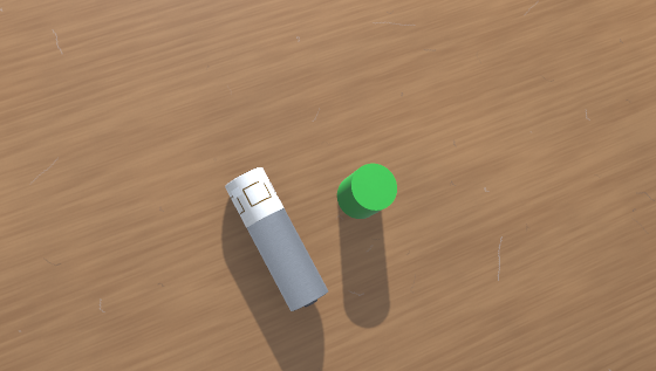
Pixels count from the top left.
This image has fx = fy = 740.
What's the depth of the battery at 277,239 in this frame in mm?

354 millimeters

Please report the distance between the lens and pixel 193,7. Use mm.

390 millimeters

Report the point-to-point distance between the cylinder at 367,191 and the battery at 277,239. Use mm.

51 millimeters

